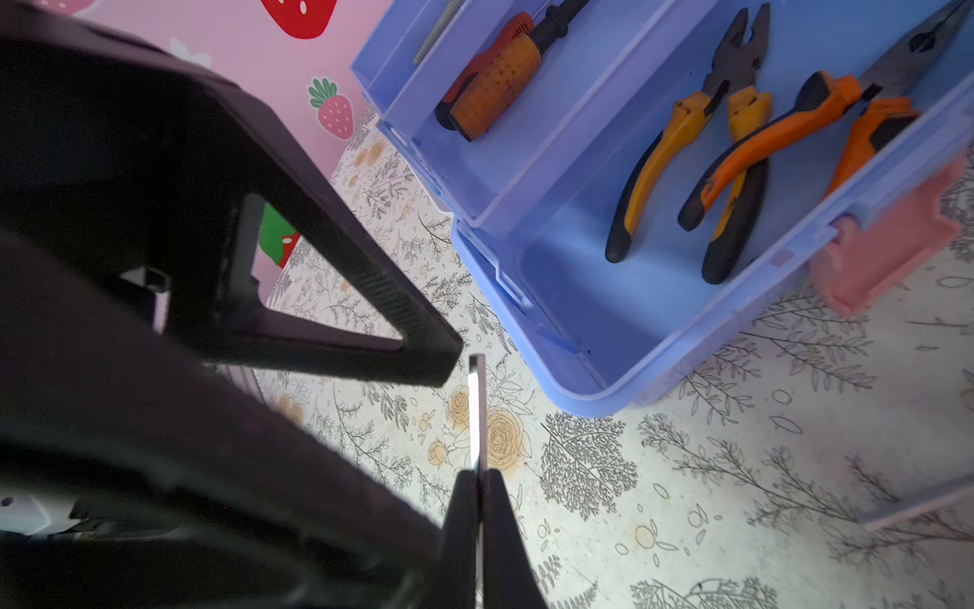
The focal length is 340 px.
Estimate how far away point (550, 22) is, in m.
0.204
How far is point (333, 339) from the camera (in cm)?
9.2
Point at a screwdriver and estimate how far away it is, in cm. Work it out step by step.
Position in the image: (492, 92)
Opposite edges: (504, 49), (533, 75)
Span in pixels = √((533 - 504)² + (75 - 49)²) = 39 px
Real span ≈ 2.3 cm
Distance from the camera = focal length × real span / span in pixels = 340 × 2.3 / 39 = 20.1 cm
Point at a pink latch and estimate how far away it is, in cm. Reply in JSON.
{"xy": [864, 261], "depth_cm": 13.9}
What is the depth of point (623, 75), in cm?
15.5
